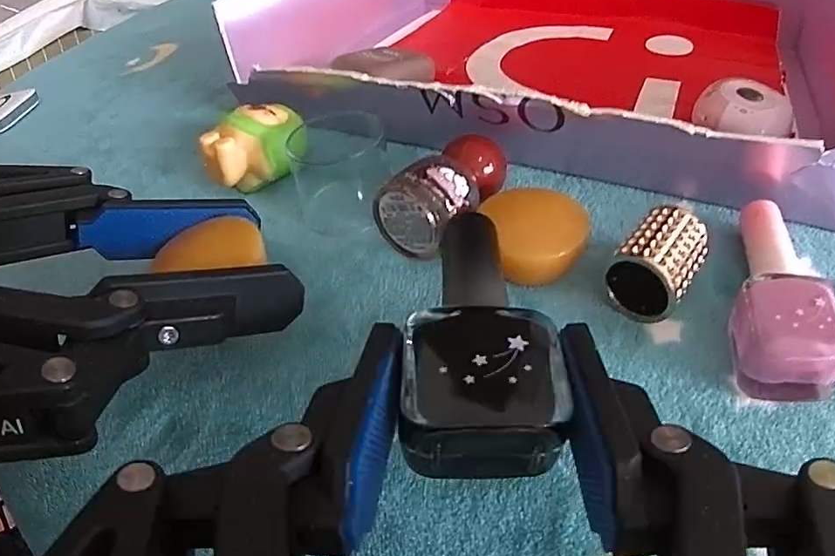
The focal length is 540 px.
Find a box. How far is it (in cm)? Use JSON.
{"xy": [284, 24], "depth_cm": 28.9}
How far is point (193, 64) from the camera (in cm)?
36.3
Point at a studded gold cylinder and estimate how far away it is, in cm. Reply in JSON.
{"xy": [653, 268], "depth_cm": 14.1}
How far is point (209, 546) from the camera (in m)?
0.060
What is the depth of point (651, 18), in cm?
35.1
